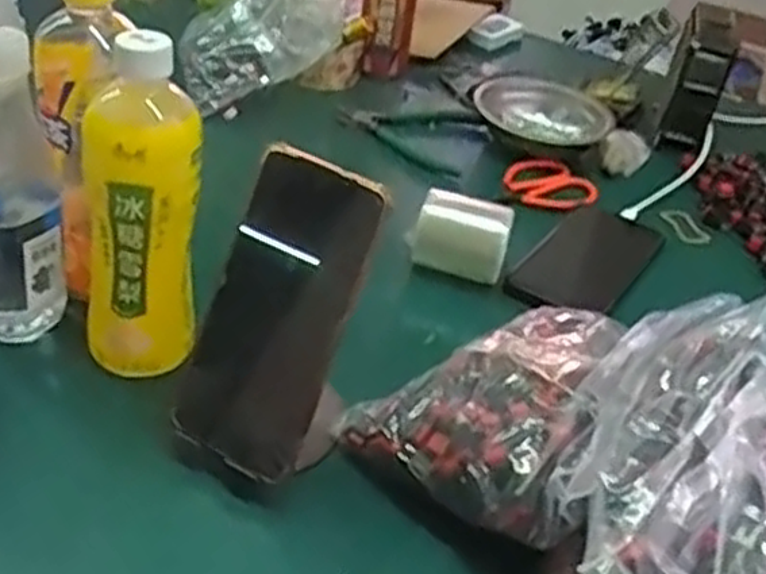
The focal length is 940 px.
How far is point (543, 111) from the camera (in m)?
0.90
